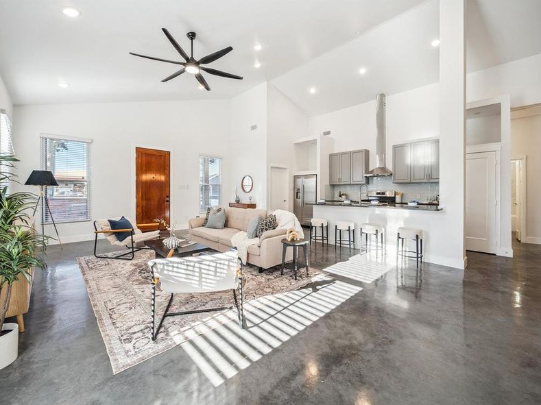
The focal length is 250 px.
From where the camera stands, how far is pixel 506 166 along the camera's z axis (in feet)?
15.7

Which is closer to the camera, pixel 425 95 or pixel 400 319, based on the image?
pixel 400 319

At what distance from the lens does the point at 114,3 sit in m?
3.09

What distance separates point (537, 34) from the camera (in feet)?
15.0

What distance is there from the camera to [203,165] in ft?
27.0

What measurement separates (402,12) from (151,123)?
6449mm

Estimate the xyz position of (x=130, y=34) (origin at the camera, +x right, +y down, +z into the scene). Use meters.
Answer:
(-2.11, -2.53, 3.79)

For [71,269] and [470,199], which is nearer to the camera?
[71,269]

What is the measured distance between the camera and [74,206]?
235 inches

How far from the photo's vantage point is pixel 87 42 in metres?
3.65

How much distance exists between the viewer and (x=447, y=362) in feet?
6.05

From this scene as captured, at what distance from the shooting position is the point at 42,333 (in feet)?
7.28

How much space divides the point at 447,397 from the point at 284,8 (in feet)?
17.3

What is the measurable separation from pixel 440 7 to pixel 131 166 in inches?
291

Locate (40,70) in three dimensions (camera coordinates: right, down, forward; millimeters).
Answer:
(-3700, -2133, 4058)

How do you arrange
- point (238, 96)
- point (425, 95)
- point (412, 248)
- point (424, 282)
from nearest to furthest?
point (424, 282) < point (412, 248) < point (425, 95) < point (238, 96)

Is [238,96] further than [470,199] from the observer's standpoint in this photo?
Yes

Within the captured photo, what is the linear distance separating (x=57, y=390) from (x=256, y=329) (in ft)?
4.57

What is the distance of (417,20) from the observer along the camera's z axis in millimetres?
4830

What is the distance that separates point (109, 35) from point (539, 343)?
5.99 metres

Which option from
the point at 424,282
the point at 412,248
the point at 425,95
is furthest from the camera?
the point at 425,95

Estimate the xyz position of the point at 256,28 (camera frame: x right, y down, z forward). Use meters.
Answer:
(-0.25, -3.26, 4.70)

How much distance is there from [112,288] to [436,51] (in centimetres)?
744
